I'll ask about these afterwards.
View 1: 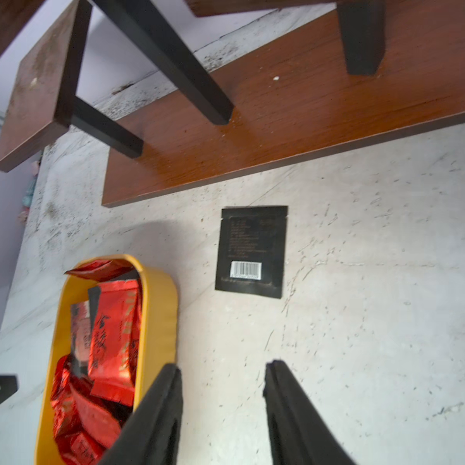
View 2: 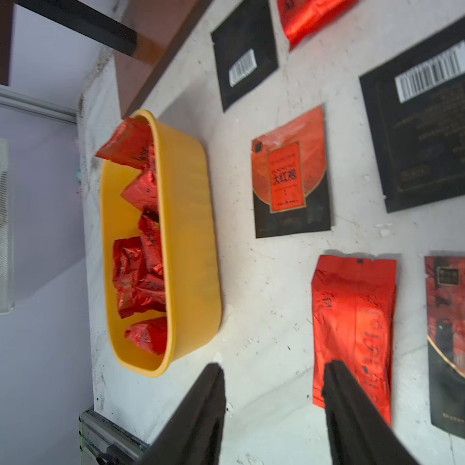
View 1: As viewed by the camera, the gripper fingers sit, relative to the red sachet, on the right.
